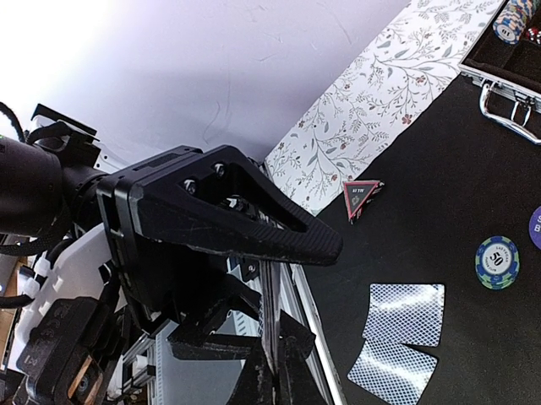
Camera distance of pixel (68, 218)? 5.8 inches
So how far is pixel (511, 176) from pixel (347, 79)? 14.7 inches
Depth of pixel (511, 176) from the viewer? 8.6 inches
From where the camera sits, does pixel (289, 347) lie nearer than pixel (78, 101)? True or false? True
In the actual world, pixel (46, 197) is how far from pixel (78, 101)? 21.4 inches
Let me know whether pixel (347, 79) is farther from the camera than 46 inches. True or false? False
Next, the distance between pixel (68, 218) and pixel (84, 35). 20.5 inches
Could you check which is nearer to the camera, pixel (84, 35) or pixel (46, 197)? Pixel (46, 197)
